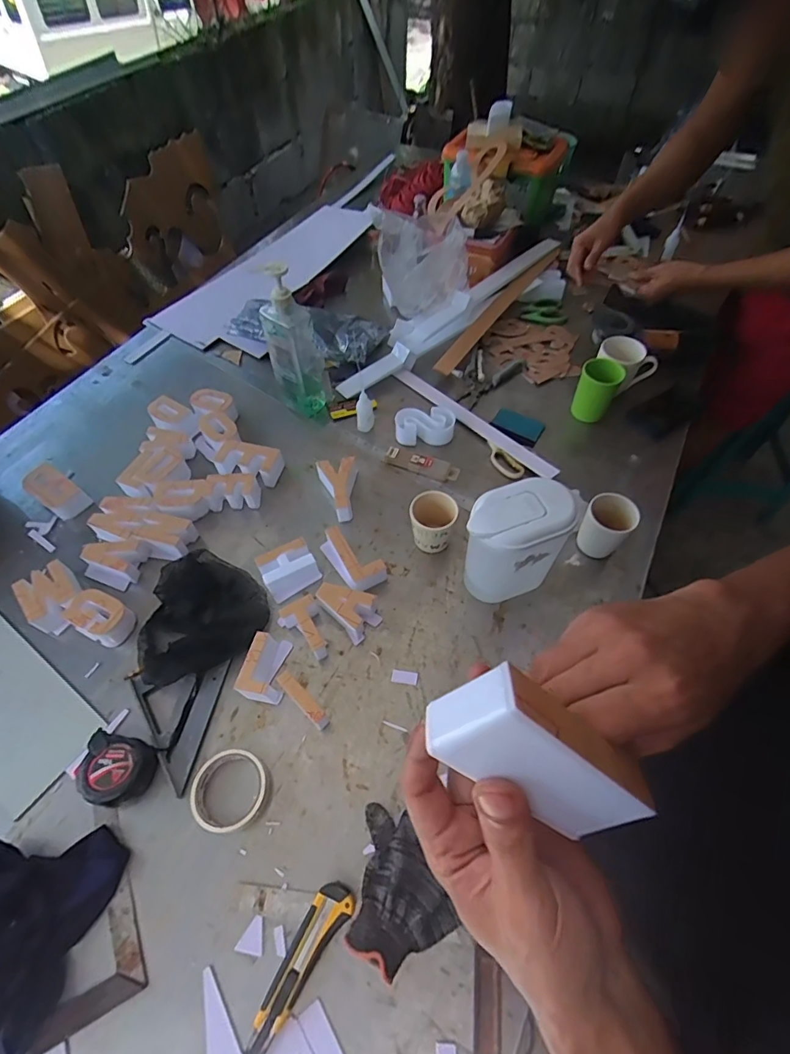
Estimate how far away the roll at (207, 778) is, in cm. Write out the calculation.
Edges: (230, 748), (230, 834)
Actual size ≈ 10.5 cm
Apparent size = 834 - 748 = 86 px
Focal length ≈ 480 px
Depth = focal length · actual size / apparent size = 480 · 10.5 / 86 = 58.6 cm
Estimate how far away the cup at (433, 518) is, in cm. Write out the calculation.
Edges: (433, 490), (433, 554)
Actual size ≈ 10.4 cm
Apparent size = 554 - 490 = 64 px
Depth = focal length · actual size / apparent size = 480 · 10.4 / 64 = 78.0 cm
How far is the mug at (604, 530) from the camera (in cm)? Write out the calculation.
Edges: (628, 498), (579, 551)
Actual size ≈ 11.4 cm
Apparent size = √((628 - 579)² + (551 - 498)²) = 72 px
Depth = focal length · actual size / apparent size = 480 · 11.4 / 72 = 76.0 cm
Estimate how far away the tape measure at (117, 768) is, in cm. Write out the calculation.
Edges: (77, 768), (157, 768)
Actual size ≈ 10.2 cm
Apparent size = 157 - 77 = 80 px
Depth = focal length · actual size / apparent size = 480 · 10.2 / 80 = 61.2 cm
